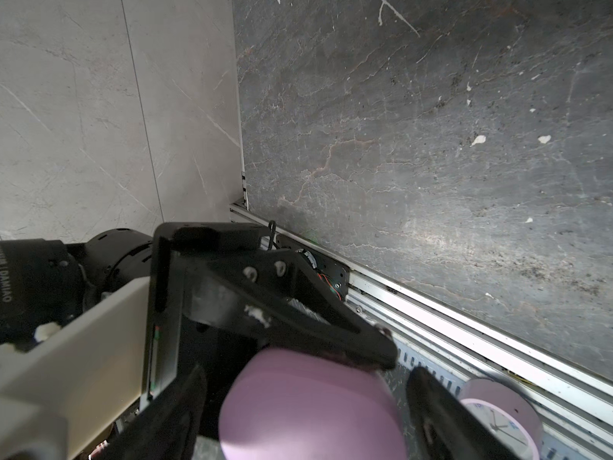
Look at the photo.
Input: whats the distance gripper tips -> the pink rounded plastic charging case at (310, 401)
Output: Approximately 1.5 cm.
